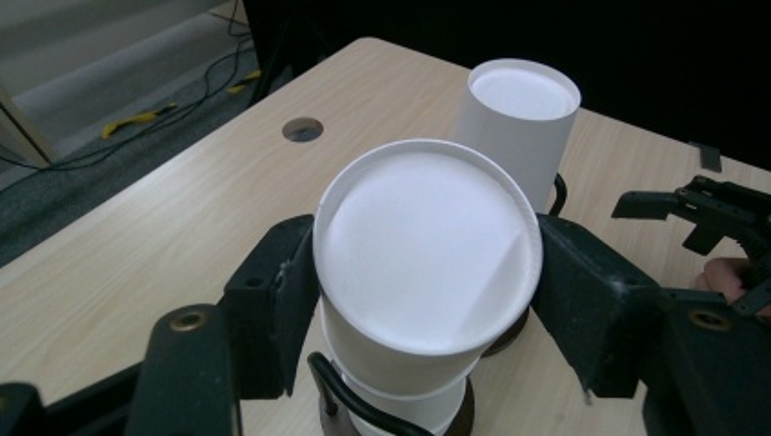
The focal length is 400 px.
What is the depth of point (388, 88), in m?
0.54
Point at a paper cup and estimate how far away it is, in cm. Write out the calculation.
Position in the image: (520, 104)
Edges: (459, 111), (565, 146)
Size in pixels = sqrt((565 - 459)^2 + (146 - 111)^2) = 112 px
Physical size ≈ 5.3 cm
Distance from the camera = focal length * physical size / size in pixels = 400 * 5.3 / 112 = 18.9 cm
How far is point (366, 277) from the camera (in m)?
0.09
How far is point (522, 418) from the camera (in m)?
0.28
